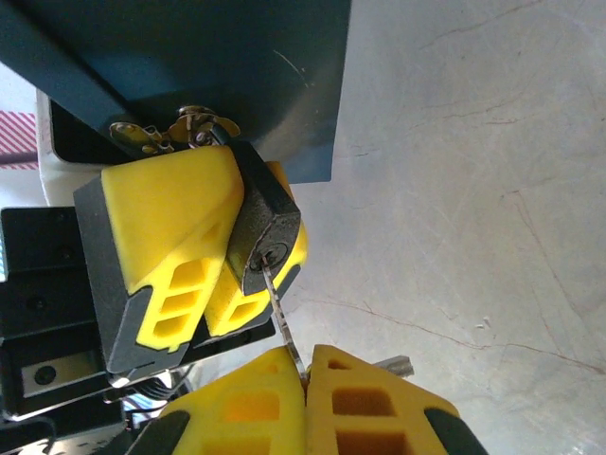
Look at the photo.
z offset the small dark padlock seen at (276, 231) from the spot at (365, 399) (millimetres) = 23
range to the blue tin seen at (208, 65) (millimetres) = 95
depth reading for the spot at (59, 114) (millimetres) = 142
